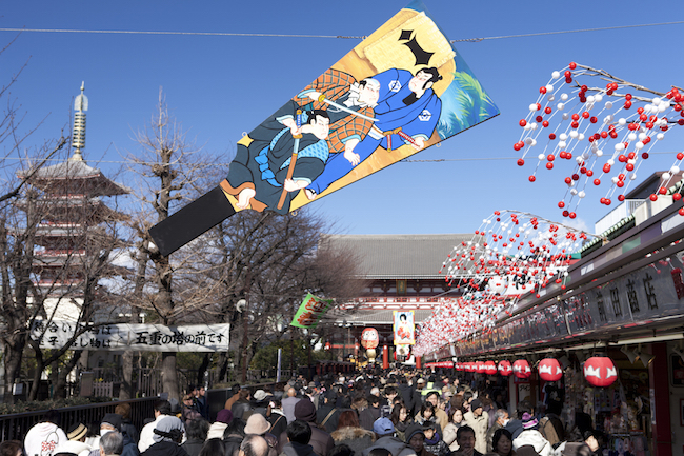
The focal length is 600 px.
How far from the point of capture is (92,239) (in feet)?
44.9

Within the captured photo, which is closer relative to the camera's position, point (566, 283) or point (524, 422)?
point (524, 422)

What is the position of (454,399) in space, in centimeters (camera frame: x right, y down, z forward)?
(179, 274, 964)

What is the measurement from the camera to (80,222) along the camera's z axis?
45.8 feet

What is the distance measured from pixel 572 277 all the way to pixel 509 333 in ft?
11.1

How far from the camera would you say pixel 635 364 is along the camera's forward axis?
37.0ft

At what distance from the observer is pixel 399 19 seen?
855 centimetres

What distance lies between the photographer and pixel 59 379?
46.8 feet

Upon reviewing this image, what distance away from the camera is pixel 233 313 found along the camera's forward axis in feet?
75.5

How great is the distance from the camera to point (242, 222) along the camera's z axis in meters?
23.4

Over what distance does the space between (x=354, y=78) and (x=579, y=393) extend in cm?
785

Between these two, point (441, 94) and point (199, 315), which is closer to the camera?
point (441, 94)

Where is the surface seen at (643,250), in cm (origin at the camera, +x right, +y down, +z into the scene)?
(323, 24, 647)

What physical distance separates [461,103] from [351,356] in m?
47.0

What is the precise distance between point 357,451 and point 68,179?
10.6 metres

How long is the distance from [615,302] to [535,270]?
3.79 meters

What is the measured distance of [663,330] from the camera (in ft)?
22.7

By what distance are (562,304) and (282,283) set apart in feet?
63.9

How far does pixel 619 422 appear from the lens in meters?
9.86

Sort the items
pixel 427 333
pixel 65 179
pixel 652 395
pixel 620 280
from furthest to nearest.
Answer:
pixel 427 333 > pixel 65 179 > pixel 652 395 > pixel 620 280

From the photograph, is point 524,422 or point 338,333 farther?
point 338,333

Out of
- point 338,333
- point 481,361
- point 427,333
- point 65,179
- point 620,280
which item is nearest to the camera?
point 620,280

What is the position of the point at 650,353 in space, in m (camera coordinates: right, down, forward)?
(4.79, 1.94, 9.37)
